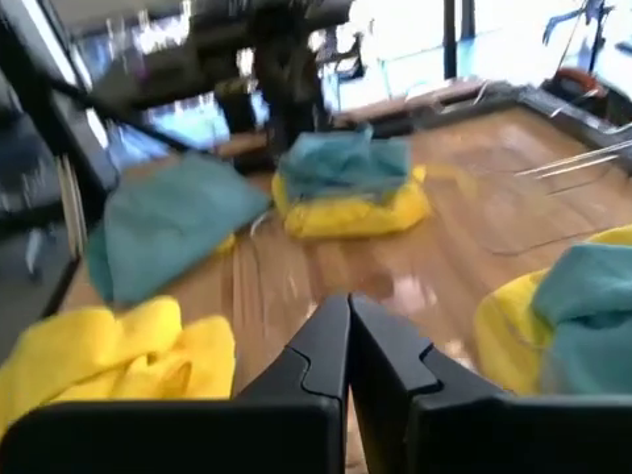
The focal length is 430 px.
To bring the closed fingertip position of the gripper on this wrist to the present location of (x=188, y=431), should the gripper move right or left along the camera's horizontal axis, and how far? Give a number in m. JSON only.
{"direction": "left", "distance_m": 0.020}

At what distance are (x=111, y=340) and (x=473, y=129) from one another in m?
0.61

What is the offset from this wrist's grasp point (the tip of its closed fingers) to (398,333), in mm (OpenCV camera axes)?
(6, 0, -29)

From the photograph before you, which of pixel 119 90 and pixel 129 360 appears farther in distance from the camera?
pixel 119 90

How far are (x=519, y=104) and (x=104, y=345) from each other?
71.0 centimetres

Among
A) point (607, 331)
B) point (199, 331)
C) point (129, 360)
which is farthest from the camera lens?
point (199, 331)

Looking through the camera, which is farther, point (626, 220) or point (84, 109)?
point (84, 109)

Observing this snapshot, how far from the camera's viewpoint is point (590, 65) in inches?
120.43

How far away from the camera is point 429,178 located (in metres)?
0.60

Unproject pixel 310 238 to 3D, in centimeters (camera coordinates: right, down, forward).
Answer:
(-0.8, 0.3, 54.5)

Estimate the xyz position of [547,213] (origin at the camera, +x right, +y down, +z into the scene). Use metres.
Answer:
(0.267, -0.027, 0.495)

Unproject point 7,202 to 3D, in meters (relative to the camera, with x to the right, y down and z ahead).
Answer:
(-0.556, -0.063, 0.752)

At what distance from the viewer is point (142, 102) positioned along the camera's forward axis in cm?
104.9

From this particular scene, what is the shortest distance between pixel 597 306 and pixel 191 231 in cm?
43.4

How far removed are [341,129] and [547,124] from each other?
324 millimetres

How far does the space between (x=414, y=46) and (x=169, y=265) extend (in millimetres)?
3275

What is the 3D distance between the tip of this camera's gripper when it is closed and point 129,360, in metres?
0.27

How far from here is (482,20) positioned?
351.9cm

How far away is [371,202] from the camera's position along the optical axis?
514 mm

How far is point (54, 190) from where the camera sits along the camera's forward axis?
69.9 centimetres

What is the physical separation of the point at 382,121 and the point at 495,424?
0.77 metres

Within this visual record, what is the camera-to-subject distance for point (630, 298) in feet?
0.95

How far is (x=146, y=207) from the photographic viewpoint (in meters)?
0.56

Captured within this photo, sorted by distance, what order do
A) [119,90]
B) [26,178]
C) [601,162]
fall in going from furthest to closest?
[119,90], [26,178], [601,162]

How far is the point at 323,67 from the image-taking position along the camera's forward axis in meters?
0.51

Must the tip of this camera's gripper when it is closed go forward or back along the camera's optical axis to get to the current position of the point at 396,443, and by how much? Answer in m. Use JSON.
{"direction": "back", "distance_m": 0.043}

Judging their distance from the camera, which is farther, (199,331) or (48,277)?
(48,277)
